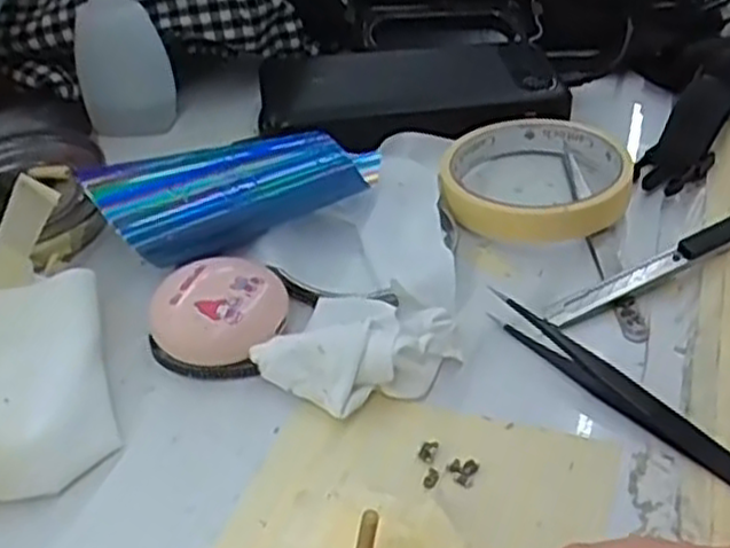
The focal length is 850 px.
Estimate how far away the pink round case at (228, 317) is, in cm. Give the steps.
Edge pixels: (148, 315), (289, 315)
True span ≈ 5.2 cm
Apparent span = 289 − 148 = 141 px
Distance = focal length × true span / apparent span = 850 × 5.2 / 141 = 31.3 cm
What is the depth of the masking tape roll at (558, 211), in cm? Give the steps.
Edge pixels: (438, 180), (633, 180)
True span ≈ 9.0 cm
Apparent span = 633 − 438 = 195 px
Distance = focal length × true span / apparent span = 850 × 9.0 / 195 = 39.2 cm
